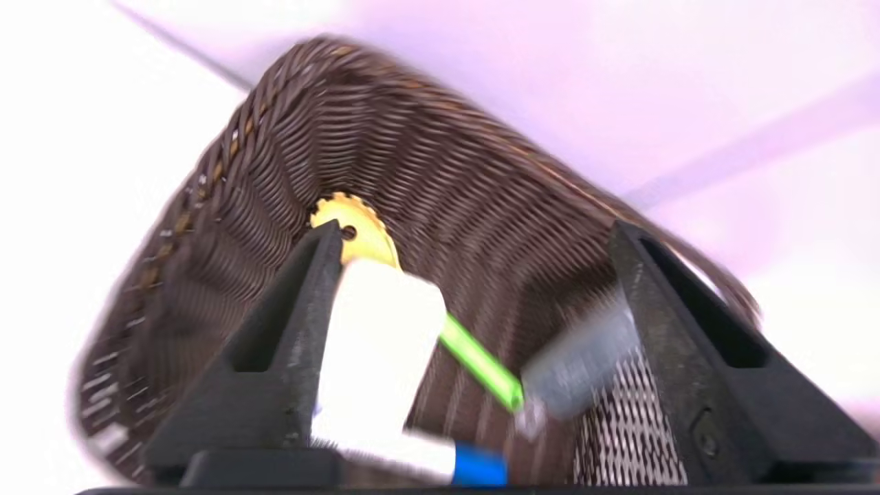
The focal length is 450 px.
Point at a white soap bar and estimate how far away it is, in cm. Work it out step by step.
Location: (389, 306)
Endpoints: (354, 434), (400, 272)
Apparent size = √((400 - 354)² + (434 - 272)²) = 168 px
True size ≈ 9.1 cm
Distance = focal length × true size / apparent size = 450 × 9.1 / 168 = 24.4 cm
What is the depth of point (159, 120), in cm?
28.5
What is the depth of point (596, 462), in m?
0.292
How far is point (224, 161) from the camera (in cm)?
18.0
